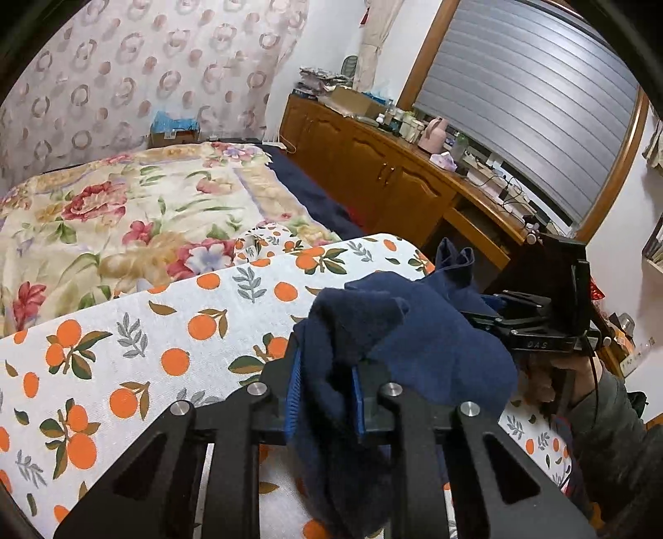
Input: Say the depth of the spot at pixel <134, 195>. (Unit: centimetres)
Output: 61.9
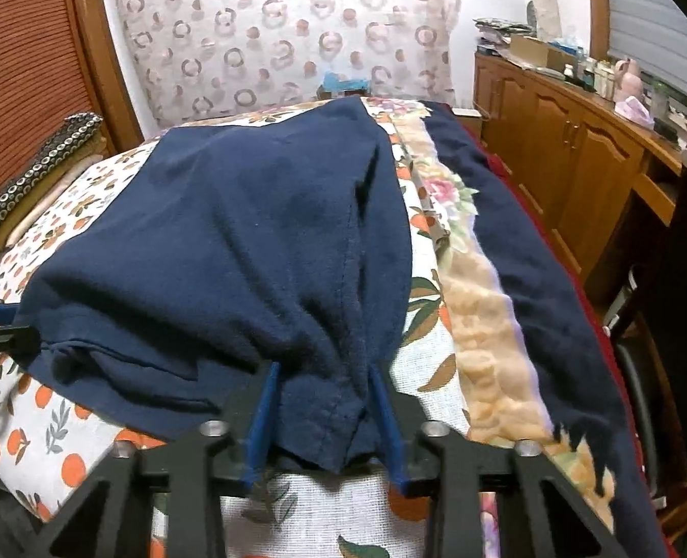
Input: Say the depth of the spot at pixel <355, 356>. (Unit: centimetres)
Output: 11.6
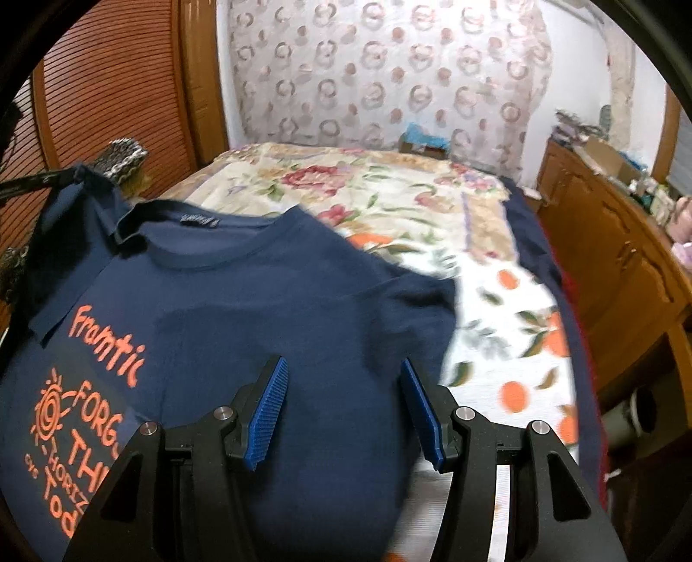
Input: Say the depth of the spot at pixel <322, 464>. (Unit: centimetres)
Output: 9.4
